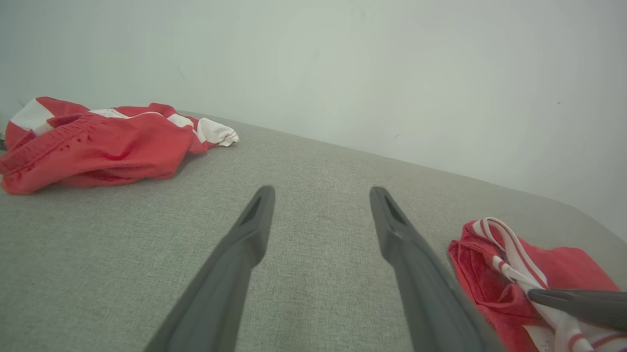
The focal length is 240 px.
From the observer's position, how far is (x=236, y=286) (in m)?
0.07

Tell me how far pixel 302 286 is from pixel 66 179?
0.25 m

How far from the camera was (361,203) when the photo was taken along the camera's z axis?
298 mm

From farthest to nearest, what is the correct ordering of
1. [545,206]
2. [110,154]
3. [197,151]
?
[545,206] > [197,151] > [110,154]

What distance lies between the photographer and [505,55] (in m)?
0.54

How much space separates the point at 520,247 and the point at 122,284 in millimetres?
347

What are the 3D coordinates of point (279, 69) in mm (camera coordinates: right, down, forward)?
(-85, -283, 568)

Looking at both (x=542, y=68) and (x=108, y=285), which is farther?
(x=542, y=68)

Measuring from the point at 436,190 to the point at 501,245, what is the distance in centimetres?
15.6

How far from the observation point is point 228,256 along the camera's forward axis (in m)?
0.07

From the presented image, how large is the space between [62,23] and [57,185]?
605 millimetres

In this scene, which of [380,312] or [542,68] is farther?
[542,68]

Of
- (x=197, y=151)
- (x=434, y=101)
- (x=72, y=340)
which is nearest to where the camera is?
(x=72, y=340)

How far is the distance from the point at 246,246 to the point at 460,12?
679 millimetres

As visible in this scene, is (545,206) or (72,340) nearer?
(72,340)

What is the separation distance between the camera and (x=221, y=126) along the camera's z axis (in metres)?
0.34

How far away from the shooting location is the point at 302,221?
0.25m

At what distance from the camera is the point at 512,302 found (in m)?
0.20

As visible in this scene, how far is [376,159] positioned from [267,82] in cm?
34.2

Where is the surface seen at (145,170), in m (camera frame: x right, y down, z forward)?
(-0.173, -0.015, 0.237)

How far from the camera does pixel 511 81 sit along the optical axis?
566mm

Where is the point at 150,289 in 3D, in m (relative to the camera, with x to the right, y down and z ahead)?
(-0.121, 0.077, 0.169)

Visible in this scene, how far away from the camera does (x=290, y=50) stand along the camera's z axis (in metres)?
0.55
